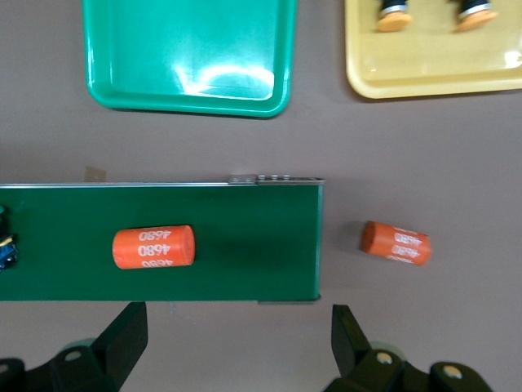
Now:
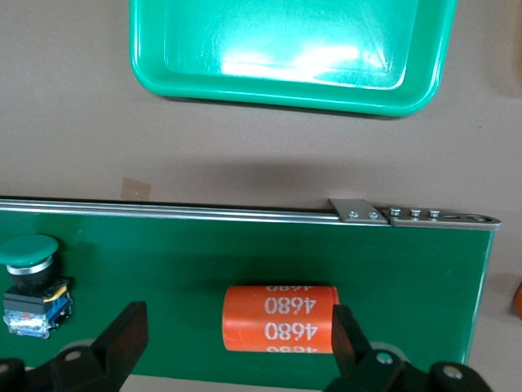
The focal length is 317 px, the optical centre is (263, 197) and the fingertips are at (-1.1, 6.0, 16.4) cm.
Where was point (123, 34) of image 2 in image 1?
[81, 66]
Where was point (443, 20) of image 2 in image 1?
[286, 56]
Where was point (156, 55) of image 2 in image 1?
[105, 80]
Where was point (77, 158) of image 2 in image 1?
[51, 154]
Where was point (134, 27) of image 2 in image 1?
[89, 60]
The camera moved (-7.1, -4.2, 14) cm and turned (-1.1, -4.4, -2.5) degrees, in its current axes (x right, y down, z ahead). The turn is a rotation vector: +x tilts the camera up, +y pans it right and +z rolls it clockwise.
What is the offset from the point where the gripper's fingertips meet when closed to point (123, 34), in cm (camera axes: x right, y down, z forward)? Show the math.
In image 1: (81, 66)
Lens distortion: small
Without the rotation = (81, 66) rotated by (1.1, 4.4, 2.5) degrees = (116, 57)
Disparity in y = 57 - 34 = 23 px
Pixels from centre = 57 - 197 = -140 px
Depth = (focal length * move down - pixels from centre * move ahead) / disparity = (317 * (-4.2) - (-140) * 14) / 23 = (-1331.4 - (-1960)) / 23 = 628.6 / 23 = 27.3 cm
Right of the camera = (x - centre x) * depth / focal length = (123 - 263) * 27.3 / 317 = -12.1 cm
Down from the camera = (y - centre y) * depth / focal length = (34 - 197) * 27.3 / 317 = -14.0 cm
Offset = (right, down, depth) - fingertips = (-12.1, -14.0, 27.3) - (-1.1, 6.0, 16.4) = (-11.0, -20.0, 10.9) cm
If I closed now, would that point be between the fingertips? no
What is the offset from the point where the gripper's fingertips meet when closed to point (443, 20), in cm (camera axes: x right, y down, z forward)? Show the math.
In image 1: (286, 56)
Lens distortion: small
Without the rotation = (286, 56) rotated by (1.1, 4.4, 2.5) degrees = (317, 49)
Disparity in x = 317 - 443 = -126 px
Pixels from centre = 317 - 263 = 54 px
Depth = (focal length * move right - pixels from centre * move ahead) / disparity = (317 * (-7.1) - 54 * 14) / (-126) = (-2250.7 - 756) / (-126) = -3006.7 / (-126) = 23.9 cm
Right of the camera ~ 13.8 cm
Down from the camera ~ -13.6 cm
Offset = (right, down, depth) - fingertips = (13.8, -13.6, 23.9) - (-1.1, 6.0, 16.4) = (14.9, -19.6, 7.5) cm
If I closed now, would that point be between the fingertips? no
